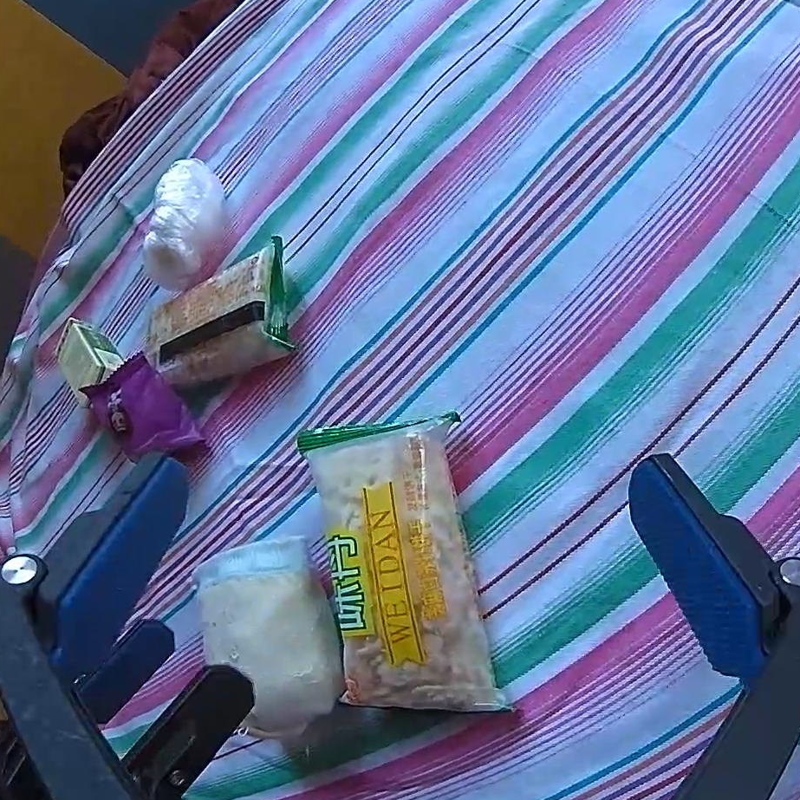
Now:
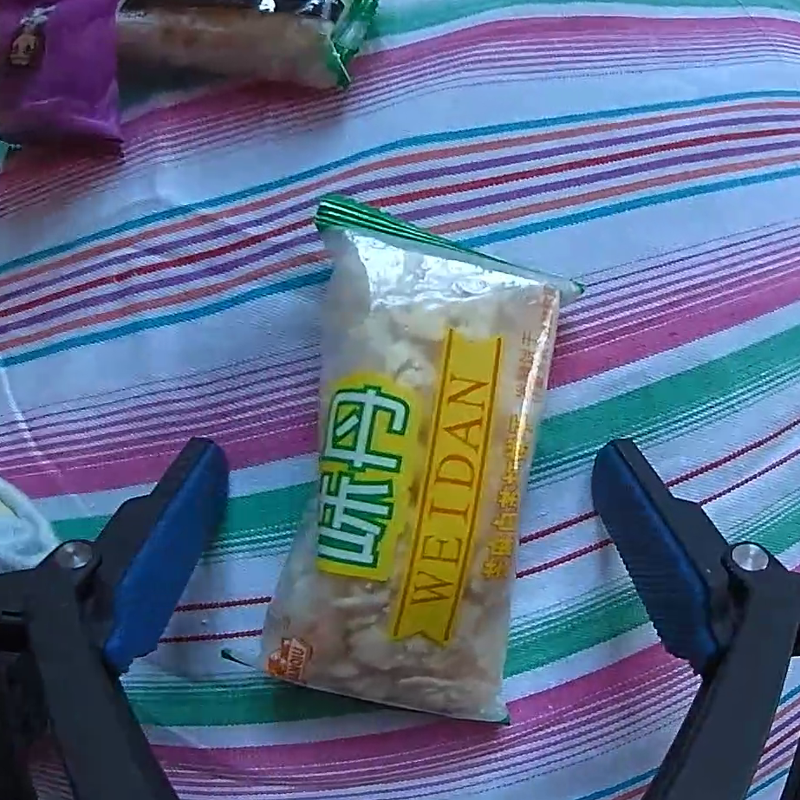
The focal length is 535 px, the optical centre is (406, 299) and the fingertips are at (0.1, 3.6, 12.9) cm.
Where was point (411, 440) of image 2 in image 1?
[361, 557]
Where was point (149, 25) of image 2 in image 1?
[179, 367]
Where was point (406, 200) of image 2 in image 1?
[355, 407]
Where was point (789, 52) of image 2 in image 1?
[584, 62]
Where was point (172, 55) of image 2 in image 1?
[201, 378]
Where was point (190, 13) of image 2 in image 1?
[194, 350]
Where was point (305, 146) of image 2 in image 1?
[293, 399]
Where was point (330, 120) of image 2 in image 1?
[300, 375]
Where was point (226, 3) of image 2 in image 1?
[208, 335]
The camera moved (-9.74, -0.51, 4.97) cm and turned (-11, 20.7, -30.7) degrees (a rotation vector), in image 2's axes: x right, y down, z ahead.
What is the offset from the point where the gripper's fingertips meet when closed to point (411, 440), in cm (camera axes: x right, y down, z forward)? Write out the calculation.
Match in image 1: (361, 557)
Lens distortion: large, but it mostly cancels out here
Without the rotation = (361, 557) rotated by (11, -20.7, 30.7) degrees = (56, 355)
Parallax in x = 56 − 411 = -355 px
Pixels from centre = 56 − 406 = -350 px
Depth = (focal length × move right − pixels from centre × move ahead) ÷ parallax = (535 × (-9.74) − (-350) × 4.97) ÷ (-355) = (-5210.9 − (-1739.5)) ÷ (-355) = -3471.4 ÷ (-355) = 9.8 cm
Right of the camera = (x − centre x) × depth ÷ focal length = (411 − 406) × 9.8 ÷ 535 = 0.1 cm
Down from the camera = (y − centre y) × depth ÷ focal length = (440 − 299) × 9.8 ÷ 535 = 2.6 cm
Offset = (right, down, depth) − fingertips = (0.1, 2.6, 9.8) − (0.1, 3.6, 12.9) = (0.0, -1.0, -3.1) cm
Between the fingers? maybe
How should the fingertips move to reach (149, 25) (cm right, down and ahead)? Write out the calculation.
Match in image 1: (179, 367)
Lens distortion: too large to triangulate
Depth ≈ 13.7 cm
Right of the camera ≈ -8.1 cm
Down from the camera ≈ -8.6 cm
Offset = (right, down, depth) − fingertips = (-8.1, -8.6, 13.7) − (0.1, 3.6, 12.9) = (-8.2, -12.2, 0.8) cm
Between the fingers? no
